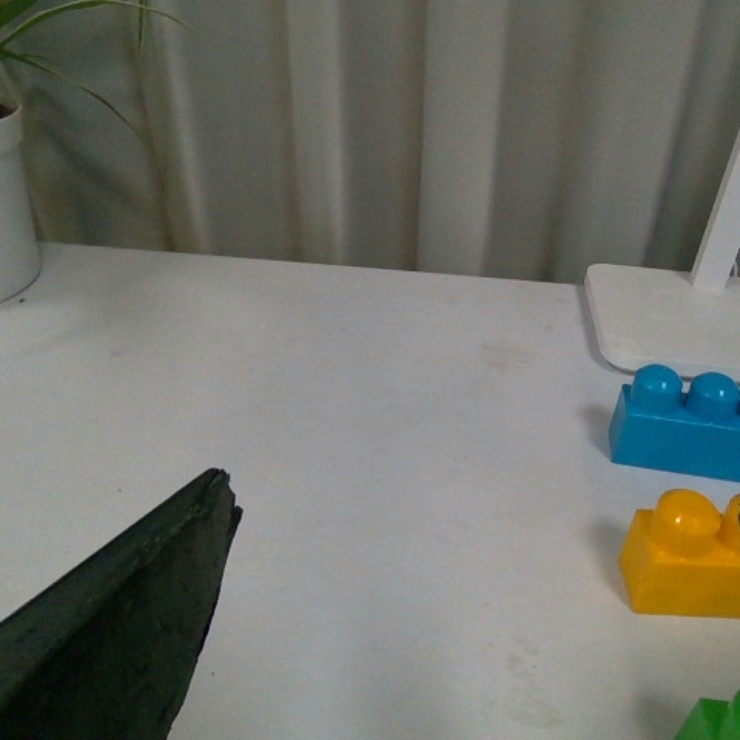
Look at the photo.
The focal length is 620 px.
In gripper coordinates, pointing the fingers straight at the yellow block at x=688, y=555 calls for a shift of 0.102 m right and 0.128 m down.
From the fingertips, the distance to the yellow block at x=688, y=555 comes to 0.197 m.
